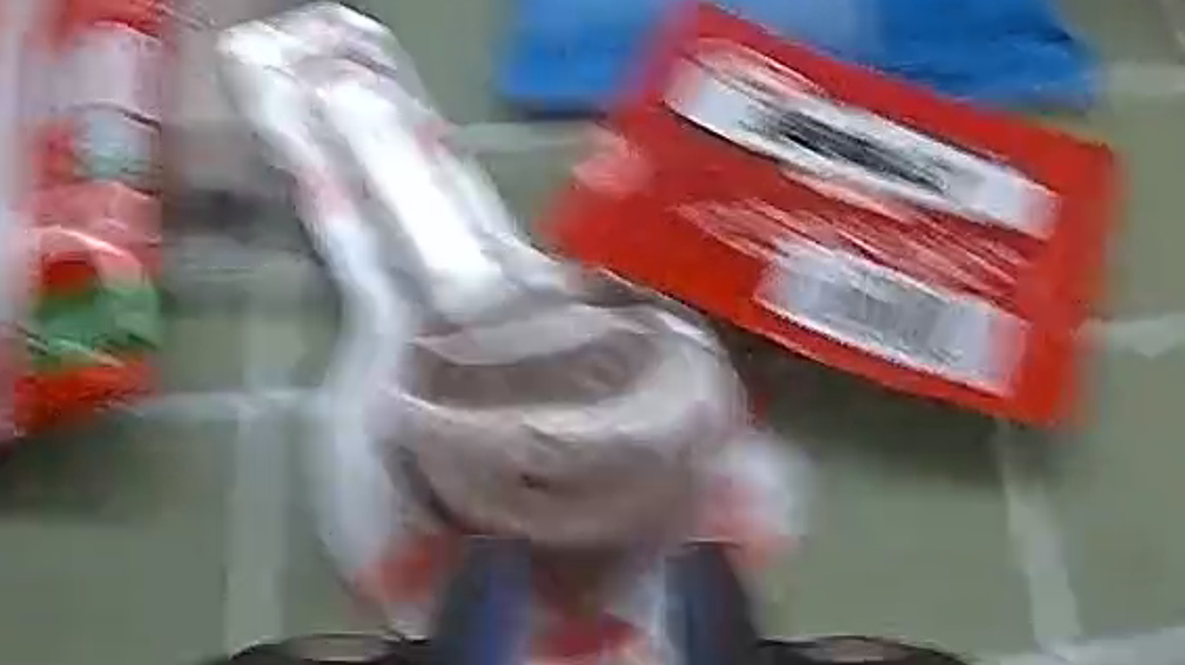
Question: Pushing the wrapped lollipop seen at (556, 408) over toward the small red sachet seen at (839, 198): right or left, camera view?
Answer: right

Question: If a waterline drawn on the image rose steadily from its bottom edge, which of the small red sachet seen at (839, 198) or the wrapped lollipop seen at (556, 408) would it reach first?
Answer: the wrapped lollipop

Question: If this image had been mistakenly mirrored left-to-right, on which side of the wrapped lollipop seen at (556, 408) would the small red sachet seen at (839, 198) appear, right or left?
Answer: left

